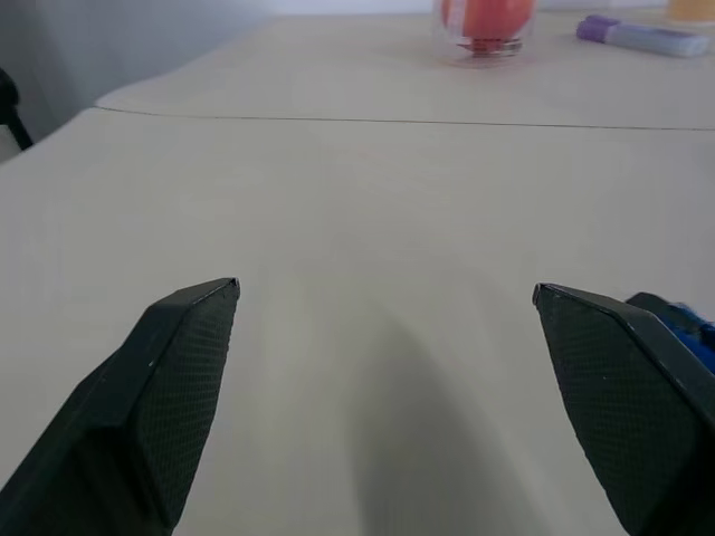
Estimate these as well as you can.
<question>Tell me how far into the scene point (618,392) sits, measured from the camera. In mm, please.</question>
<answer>71</answer>
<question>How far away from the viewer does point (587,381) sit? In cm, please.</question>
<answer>8</answer>
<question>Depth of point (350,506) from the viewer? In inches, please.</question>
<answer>4</answer>
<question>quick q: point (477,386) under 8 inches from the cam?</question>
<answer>yes</answer>
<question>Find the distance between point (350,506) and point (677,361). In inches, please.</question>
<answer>3</answer>
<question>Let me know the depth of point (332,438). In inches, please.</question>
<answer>5</answer>
